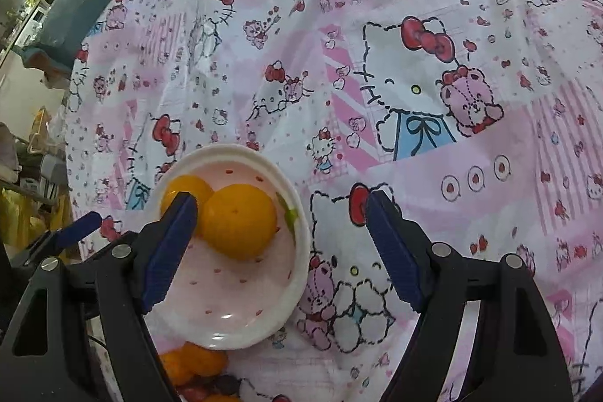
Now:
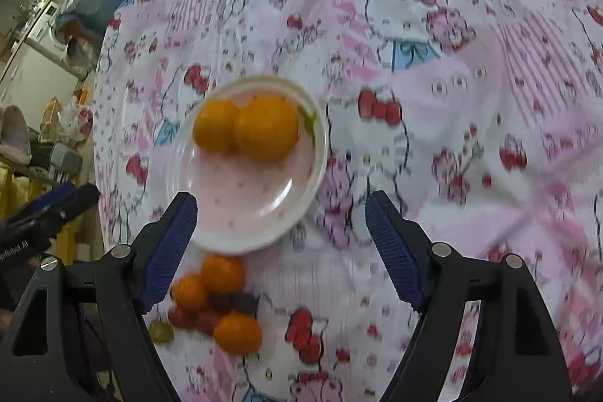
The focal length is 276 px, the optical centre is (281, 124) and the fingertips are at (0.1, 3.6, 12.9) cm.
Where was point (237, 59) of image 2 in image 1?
[208, 117]
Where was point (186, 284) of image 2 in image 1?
[169, 359]
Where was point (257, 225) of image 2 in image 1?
[234, 321]
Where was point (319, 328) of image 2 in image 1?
out of view
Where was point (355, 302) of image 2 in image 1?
[334, 400]
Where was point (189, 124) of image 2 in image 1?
[159, 192]
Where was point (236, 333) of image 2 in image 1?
out of view
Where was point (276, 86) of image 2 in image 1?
[252, 164]
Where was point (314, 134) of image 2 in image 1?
[295, 233]
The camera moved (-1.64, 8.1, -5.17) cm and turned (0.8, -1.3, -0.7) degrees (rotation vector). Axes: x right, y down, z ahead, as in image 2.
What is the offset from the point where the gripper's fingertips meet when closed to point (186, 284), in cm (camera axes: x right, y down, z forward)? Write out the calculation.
Same point in image 1: (169, 359)
Lens distortion: too large to triangulate
Estimated depth ≈ 22.9 cm
Right of the camera ≈ -9.5 cm
Down from the camera ≈ 15.9 cm
Offset = (right, down, depth) − fingertips = (-9.5, 15.9, 22.9) − (0.1, 3.6, 12.9) = (-9.6, 12.3, 10.0) cm
Between the fingers? no
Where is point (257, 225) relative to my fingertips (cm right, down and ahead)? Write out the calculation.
Same point in image 1: (234, 321)
Lens distortion: too large to triangulate
Estimated depth ≈ 24.9 cm
Right of the camera ≈ -2.2 cm
Down from the camera ≈ 9.6 cm
Offset = (right, down, depth) − fingertips = (-2.2, 9.6, 24.9) − (0.1, 3.6, 12.9) = (-2.3, 6.0, 12.0) cm
Between the fingers? no
